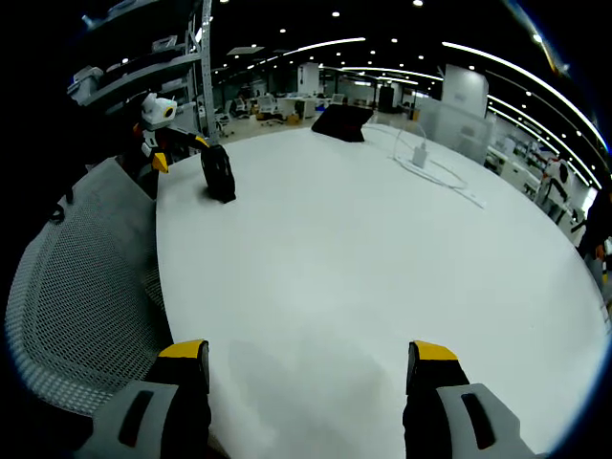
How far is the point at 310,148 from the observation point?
0.512 metres

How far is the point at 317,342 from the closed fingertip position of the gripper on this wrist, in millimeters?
37

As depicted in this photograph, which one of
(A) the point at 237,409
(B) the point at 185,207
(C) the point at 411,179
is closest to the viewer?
(A) the point at 237,409

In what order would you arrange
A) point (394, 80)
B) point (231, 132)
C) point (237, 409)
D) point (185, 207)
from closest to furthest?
point (237, 409) → point (185, 207) → point (231, 132) → point (394, 80)

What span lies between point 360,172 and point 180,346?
0.414 m

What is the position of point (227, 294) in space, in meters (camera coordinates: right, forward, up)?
(-0.082, 0.189, -0.051)

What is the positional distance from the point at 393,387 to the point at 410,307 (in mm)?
83

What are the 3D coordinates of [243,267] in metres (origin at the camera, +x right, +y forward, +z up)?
(-0.072, 0.214, -0.026)

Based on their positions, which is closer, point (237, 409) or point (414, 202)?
point (237, 409)

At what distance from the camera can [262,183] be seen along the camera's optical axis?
0.358 meters

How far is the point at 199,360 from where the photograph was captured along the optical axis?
0.278 ft

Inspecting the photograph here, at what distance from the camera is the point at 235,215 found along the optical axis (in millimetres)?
285

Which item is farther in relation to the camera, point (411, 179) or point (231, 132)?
point (231, 132)

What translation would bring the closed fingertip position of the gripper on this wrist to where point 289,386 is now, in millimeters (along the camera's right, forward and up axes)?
(-19, 2, -48)

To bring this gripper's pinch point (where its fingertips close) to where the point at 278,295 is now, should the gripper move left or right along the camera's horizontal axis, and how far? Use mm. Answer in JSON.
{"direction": "left", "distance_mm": 33}

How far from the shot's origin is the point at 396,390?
0.395 ft

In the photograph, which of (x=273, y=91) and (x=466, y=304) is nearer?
(x=466, y=304)

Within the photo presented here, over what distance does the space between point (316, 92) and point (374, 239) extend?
5.941m

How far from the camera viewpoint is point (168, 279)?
19.7cm

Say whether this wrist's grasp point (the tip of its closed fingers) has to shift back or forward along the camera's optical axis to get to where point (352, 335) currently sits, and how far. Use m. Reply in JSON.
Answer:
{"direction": "forward", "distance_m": 0.035}

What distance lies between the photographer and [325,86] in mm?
4367

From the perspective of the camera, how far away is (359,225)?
0.269 meters

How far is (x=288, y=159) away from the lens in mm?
448

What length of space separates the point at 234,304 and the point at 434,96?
6325 millimetres

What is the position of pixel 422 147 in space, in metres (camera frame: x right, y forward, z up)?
(0.301, 0.429, 0.255)

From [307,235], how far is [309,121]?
14.993 feet

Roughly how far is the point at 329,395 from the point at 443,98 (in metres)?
5.873
